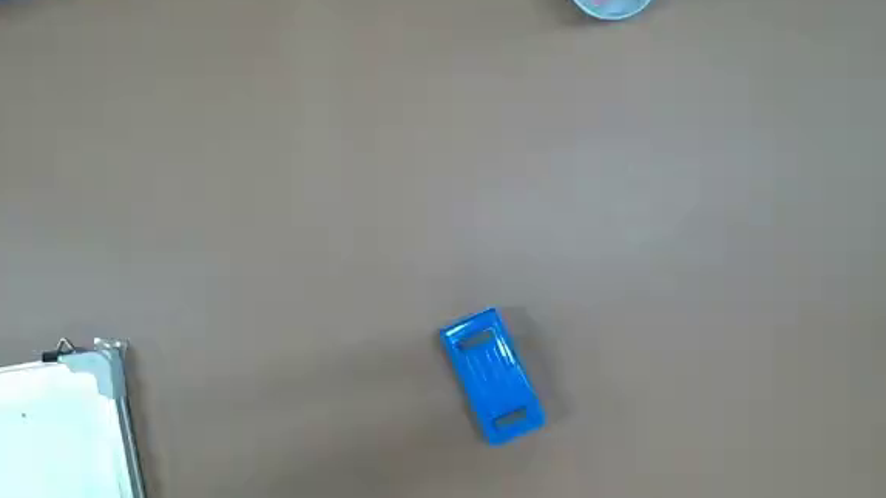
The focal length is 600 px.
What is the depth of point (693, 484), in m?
0.53
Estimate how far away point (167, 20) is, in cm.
53.4
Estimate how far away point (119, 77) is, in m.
0.54
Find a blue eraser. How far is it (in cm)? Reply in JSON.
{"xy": [479, 346], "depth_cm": 49.9}
